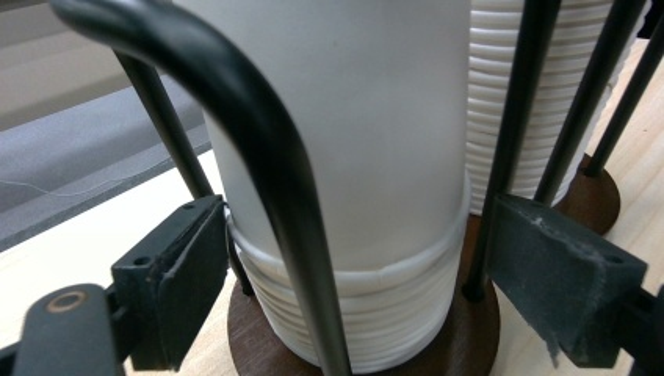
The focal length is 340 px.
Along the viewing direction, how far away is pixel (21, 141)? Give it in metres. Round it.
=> Its depth is about 1.79 metres.
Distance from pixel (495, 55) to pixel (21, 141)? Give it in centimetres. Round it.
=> About 241 centimetres apart.
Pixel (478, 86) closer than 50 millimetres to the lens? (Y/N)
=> N
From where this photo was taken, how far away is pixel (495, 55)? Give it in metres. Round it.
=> It's 0.11 metres away.
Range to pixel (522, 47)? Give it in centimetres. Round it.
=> Close to 7 centimetres.
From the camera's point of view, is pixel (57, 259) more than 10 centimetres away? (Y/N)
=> Y
